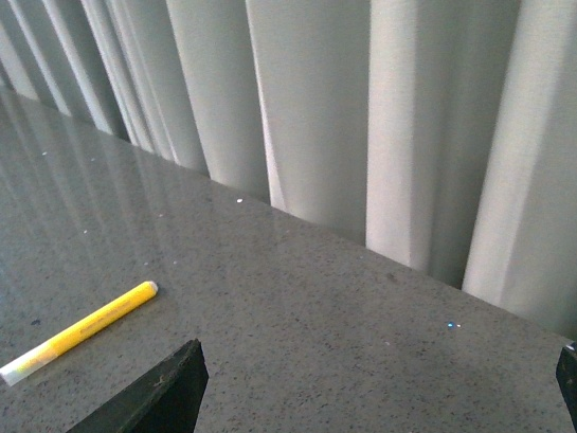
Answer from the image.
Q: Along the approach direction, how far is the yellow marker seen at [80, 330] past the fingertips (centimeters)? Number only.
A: 20.4
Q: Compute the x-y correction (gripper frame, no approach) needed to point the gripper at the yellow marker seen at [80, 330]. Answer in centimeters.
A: 23.1 to the left / 16.4 down
